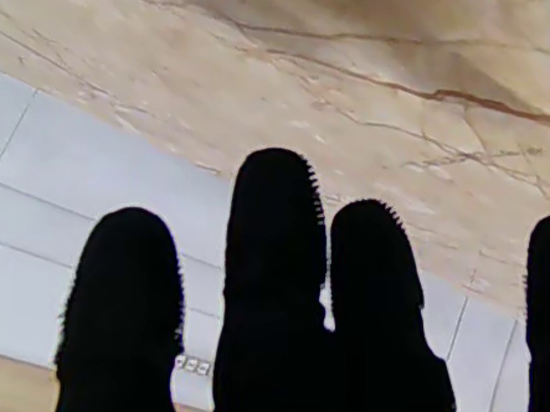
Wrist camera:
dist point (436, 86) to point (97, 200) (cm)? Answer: 24.6 centimetres
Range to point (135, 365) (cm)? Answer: 10.3 centimetres
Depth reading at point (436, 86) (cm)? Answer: 17.5 centimetres
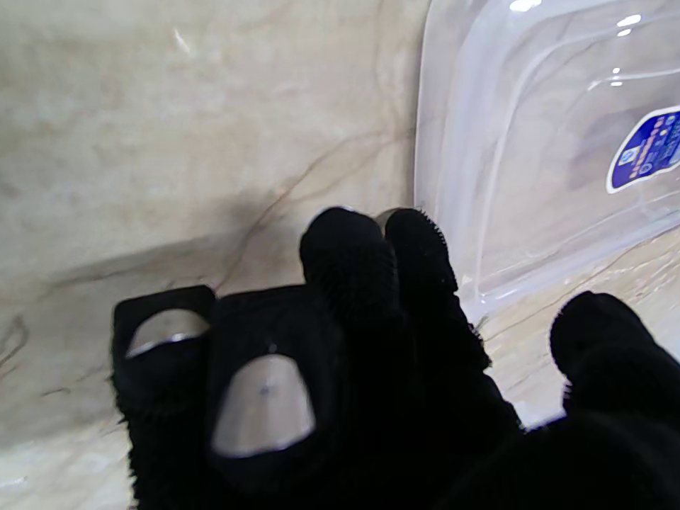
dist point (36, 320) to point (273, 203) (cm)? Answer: 6.9 centimetres
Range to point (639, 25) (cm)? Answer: 11.5 centimetres
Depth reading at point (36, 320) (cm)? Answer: 11.0 centimetres
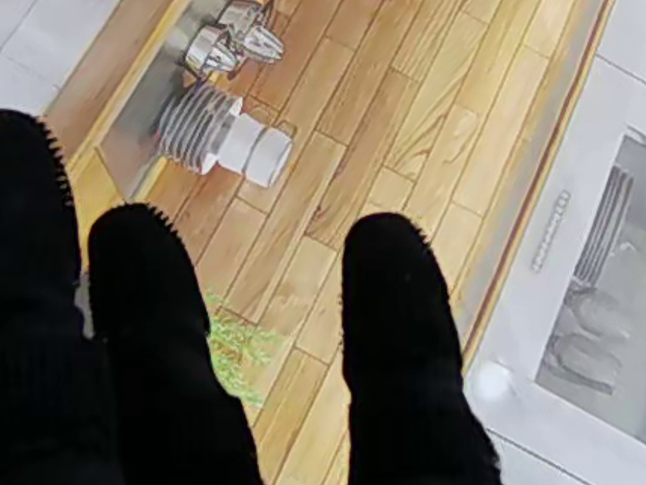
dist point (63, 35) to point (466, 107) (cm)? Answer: 30.3 centimetres
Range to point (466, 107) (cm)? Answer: 63.5 centimetres
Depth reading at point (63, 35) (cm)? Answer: 56.0 centimetres
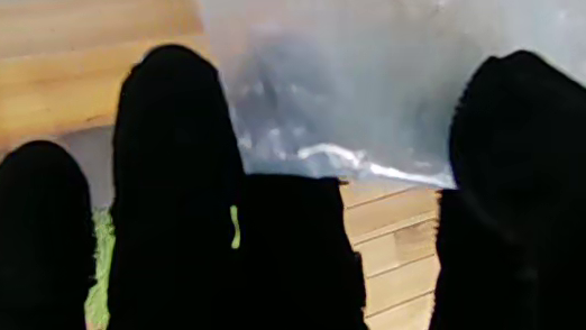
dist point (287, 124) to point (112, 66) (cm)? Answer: 27.9 centimetres
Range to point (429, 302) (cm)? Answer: 49.2 centimetres
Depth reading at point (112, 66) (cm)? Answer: 36.3 centimetres
